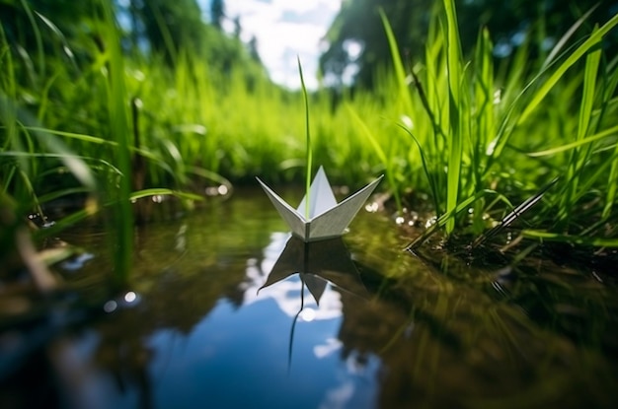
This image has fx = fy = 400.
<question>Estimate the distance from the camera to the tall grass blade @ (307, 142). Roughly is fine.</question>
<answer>43 cm.</answer>
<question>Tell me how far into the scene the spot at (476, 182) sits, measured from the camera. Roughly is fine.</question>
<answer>49 cm.</answer>
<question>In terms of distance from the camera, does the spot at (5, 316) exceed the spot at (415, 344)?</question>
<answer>No.</answer>
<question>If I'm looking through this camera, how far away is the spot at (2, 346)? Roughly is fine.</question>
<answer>23 cm.</answer>
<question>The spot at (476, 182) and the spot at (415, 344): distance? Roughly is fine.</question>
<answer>27 cm.</answer>
